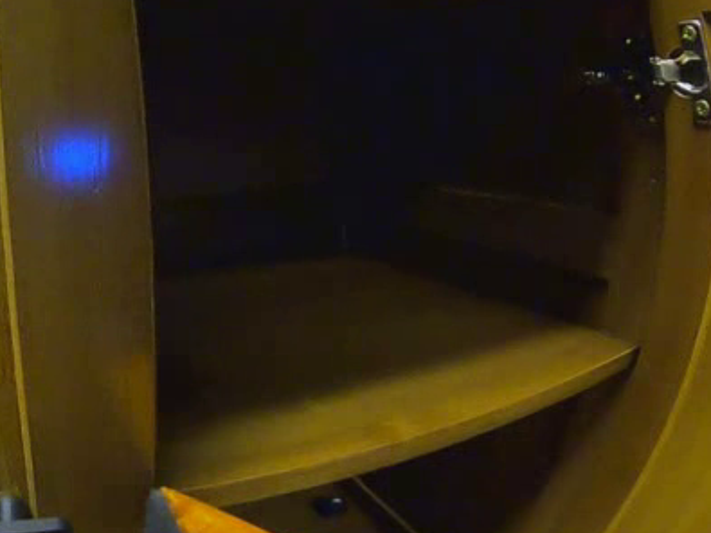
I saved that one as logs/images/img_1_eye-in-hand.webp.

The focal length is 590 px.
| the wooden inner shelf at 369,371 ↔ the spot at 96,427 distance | 13.8 cm. |
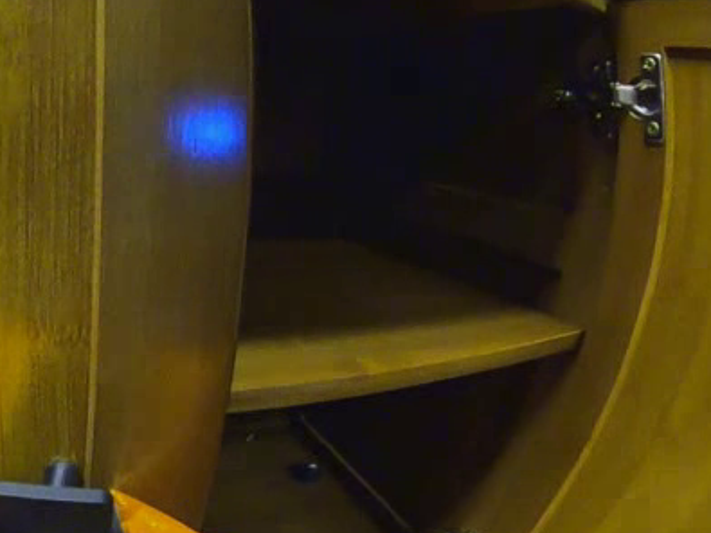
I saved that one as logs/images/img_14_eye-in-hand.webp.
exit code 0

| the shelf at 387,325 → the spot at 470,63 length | 22.9 cm. |
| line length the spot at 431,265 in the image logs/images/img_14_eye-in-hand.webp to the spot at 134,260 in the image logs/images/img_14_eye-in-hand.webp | 34.9 cm. |
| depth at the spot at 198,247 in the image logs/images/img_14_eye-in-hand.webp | 12.8 cm. |
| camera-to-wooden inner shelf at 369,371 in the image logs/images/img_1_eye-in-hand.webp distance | 24.8 cm. |
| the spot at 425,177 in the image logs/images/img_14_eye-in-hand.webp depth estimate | 46.5 cm. |
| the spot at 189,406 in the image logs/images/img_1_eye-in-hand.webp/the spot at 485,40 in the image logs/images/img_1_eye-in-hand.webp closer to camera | The spot at 189,406 in the image logs/images/img_1_eye-in-hand.webp. |
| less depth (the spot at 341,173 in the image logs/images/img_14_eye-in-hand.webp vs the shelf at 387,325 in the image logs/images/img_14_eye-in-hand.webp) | The shelf at 387,325 in the image logs/images/img_14_eye-in-hand.webp. |
